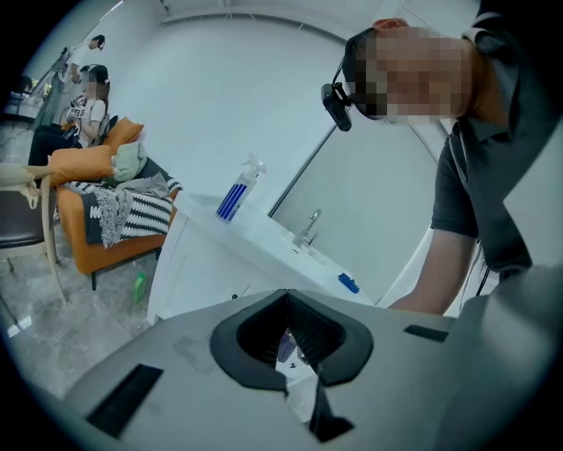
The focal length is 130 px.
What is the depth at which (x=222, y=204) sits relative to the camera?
41.7 centimetres

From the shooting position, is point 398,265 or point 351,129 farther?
point 398,265

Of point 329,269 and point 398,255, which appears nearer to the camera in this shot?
point 329,269

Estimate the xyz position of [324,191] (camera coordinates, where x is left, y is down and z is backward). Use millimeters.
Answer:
(-322, -265, -995)

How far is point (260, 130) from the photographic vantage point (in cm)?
75.8

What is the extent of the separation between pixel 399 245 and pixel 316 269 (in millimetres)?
1069

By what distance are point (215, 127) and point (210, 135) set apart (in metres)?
0.07

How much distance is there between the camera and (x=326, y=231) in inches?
41.12

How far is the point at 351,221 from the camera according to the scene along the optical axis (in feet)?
3.39

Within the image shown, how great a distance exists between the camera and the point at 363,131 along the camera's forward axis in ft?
3.00

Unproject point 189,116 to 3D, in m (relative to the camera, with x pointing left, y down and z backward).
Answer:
(0.712, -0.831, -0.717)

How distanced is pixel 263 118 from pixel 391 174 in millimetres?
1178

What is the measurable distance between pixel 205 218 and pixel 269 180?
1.815 feet

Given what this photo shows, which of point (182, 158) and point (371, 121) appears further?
point (371, 121)

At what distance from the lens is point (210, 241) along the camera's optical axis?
0.38 metres

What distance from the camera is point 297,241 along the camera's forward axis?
0.80 m

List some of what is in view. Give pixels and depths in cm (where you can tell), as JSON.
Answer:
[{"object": "spray bottle", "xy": [237, 189], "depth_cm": 40.3}, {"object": "orange sofa", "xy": [87, 176]}, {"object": "faucet", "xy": [307, 231], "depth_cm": 79.1}]

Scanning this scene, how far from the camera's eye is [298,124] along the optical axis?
2.473ft
